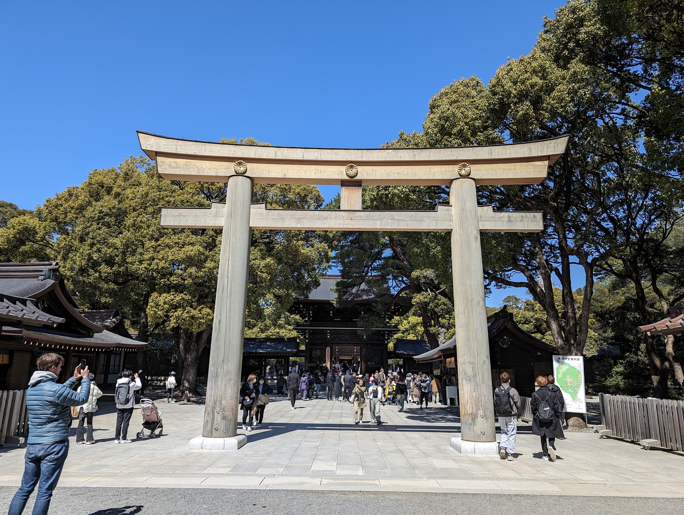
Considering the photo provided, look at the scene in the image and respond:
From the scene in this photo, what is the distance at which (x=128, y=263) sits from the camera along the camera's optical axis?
18.2 meters

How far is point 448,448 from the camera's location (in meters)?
9.02

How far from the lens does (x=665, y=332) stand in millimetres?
9297

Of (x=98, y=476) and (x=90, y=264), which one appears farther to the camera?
(x=90, y=264)

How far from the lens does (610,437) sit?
1116cm

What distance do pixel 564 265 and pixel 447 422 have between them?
671cm

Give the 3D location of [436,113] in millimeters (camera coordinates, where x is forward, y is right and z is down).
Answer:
(13969, 3174, -4814)

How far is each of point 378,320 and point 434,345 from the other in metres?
4.19

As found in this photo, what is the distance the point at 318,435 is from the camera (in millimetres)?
10461

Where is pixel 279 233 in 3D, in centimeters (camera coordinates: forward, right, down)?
(2094, -312, -122)

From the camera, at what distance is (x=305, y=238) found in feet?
74.7

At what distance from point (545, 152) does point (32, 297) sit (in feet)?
48.2

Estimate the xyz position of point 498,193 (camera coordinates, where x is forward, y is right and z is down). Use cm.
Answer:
(1432, 536, -219)

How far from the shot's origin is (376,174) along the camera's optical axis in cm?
985

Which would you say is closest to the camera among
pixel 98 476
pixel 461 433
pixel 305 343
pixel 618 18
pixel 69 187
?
pixel 98 476

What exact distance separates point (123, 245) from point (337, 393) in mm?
13008

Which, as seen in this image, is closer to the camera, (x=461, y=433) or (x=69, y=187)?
(x=461, y=433)

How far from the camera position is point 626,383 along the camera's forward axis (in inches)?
826

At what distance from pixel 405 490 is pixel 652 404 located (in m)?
7.29

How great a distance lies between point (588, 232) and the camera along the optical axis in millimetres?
13258

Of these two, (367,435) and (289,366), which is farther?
(289,366)

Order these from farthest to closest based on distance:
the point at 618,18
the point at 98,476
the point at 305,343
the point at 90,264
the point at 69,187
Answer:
1. the point at 305,343
2. the point at 69,187
3. the point at 90,264
4. the point at 618,18
5. the point at 98,476

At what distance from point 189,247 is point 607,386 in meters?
23.6
